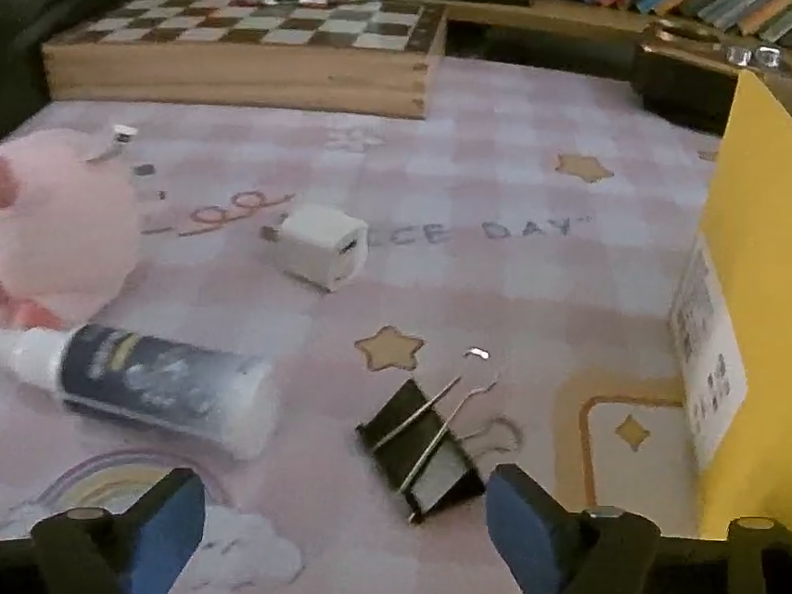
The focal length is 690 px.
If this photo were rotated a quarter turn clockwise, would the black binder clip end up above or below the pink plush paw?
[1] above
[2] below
[2]
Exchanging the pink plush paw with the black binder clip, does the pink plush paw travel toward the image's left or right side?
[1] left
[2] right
[2]
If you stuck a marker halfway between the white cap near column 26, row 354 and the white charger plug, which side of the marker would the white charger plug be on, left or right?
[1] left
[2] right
[2]
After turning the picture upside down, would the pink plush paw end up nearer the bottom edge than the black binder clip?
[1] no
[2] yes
[2]
